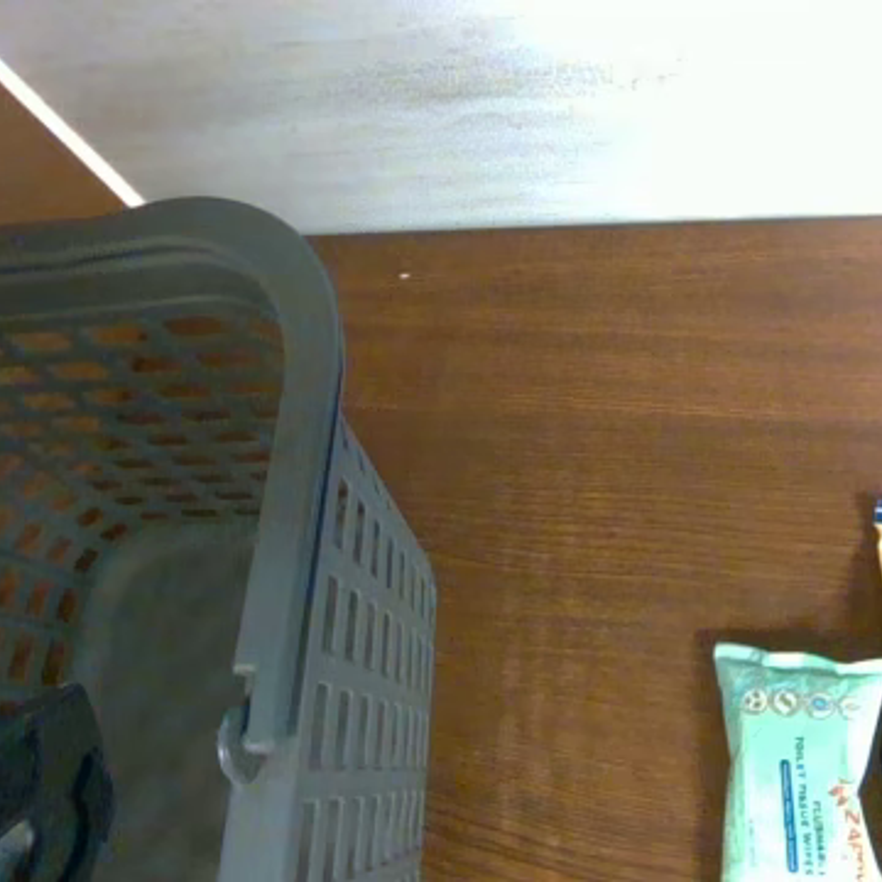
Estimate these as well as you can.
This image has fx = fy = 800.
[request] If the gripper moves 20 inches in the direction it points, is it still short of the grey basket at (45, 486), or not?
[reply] No
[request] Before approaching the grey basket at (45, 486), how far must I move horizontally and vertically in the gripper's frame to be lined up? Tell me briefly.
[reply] The gripper should go 10.2 inches left and 5.8 inches down.
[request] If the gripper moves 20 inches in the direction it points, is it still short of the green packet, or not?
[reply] No
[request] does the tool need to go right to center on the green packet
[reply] Yes
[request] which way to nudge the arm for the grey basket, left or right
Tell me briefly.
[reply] Left, that's it.
